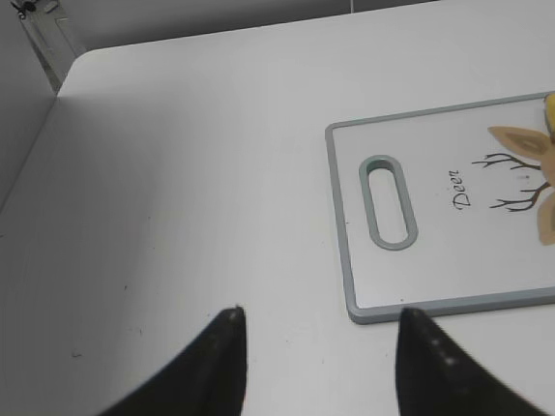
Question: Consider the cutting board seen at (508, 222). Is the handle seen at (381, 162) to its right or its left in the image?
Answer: Left.

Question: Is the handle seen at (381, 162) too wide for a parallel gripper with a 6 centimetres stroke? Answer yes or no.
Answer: No.

